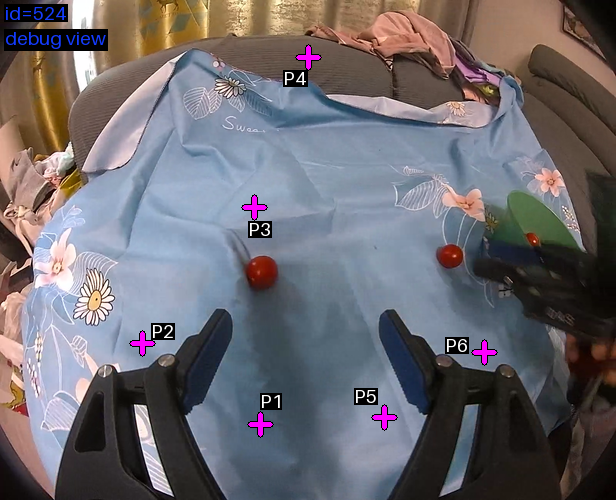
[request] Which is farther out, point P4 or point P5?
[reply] point P4
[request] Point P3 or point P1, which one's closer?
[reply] point P1
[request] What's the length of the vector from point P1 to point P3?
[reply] about 19.1 cm
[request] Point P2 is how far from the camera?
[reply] about 15.1 cm
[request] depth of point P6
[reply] about 17.1 cm
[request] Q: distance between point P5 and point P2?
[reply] about 20.4 cm
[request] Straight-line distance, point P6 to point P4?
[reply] about 56.6 cm
